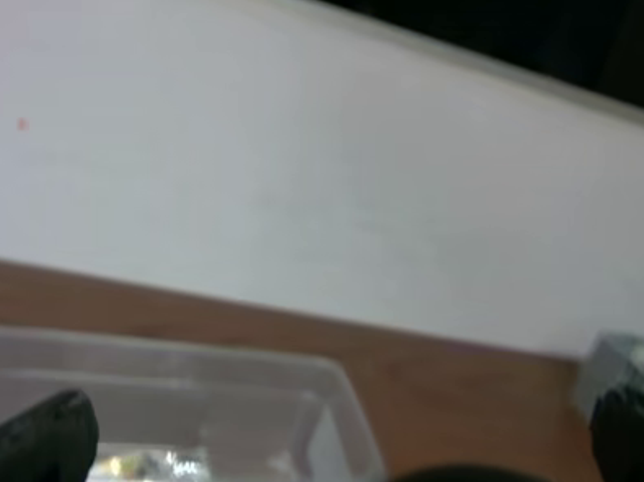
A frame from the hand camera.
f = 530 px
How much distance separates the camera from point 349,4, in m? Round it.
0.59 metres.
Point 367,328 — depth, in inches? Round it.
28 inches.
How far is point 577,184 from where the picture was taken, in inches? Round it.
28 inches.
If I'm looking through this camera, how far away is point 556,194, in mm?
705 millimetres.
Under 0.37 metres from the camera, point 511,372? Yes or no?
No.
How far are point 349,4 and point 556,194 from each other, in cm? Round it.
37 centimetres.
